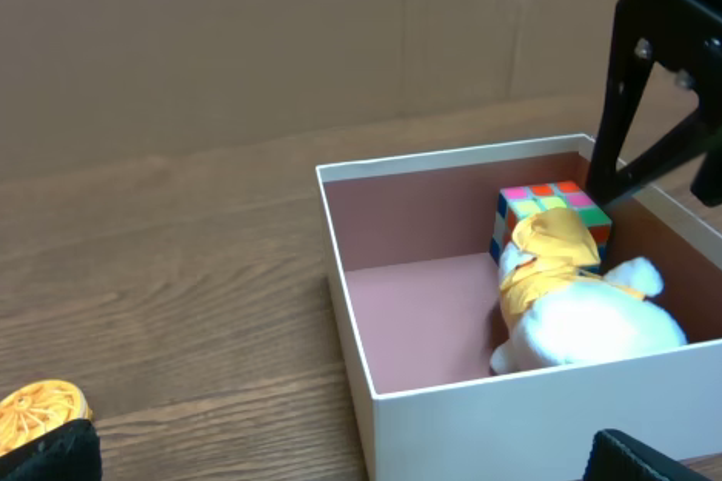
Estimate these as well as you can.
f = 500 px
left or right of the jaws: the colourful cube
From what I can see, right.

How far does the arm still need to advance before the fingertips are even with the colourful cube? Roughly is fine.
10 inches.

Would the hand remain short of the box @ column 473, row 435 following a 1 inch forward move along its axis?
yes

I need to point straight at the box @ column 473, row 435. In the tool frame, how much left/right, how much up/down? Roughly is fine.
Move the gripper 2 inches right and 3 inches down.

